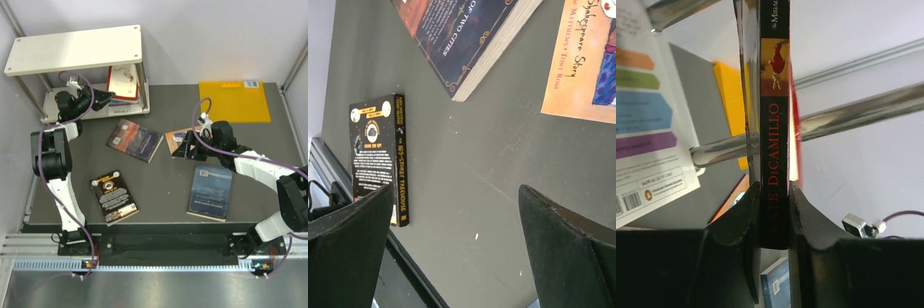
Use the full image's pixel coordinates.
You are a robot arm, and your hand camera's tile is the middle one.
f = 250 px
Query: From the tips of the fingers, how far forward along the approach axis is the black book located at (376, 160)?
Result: ~17.3 centimeters
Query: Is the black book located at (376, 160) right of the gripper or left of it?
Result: left
